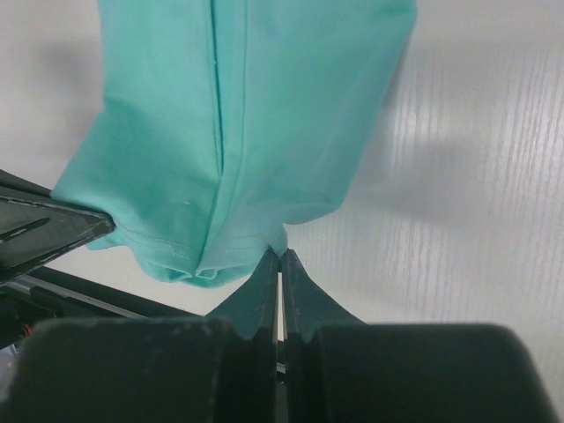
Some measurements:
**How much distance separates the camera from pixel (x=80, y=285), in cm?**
about 37.8 centimetres

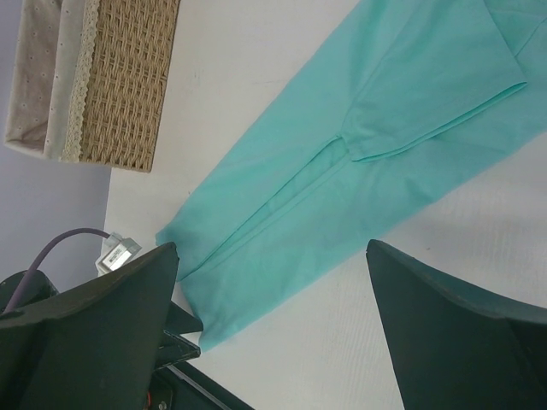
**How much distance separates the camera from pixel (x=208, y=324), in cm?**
about 50.6 centimetres

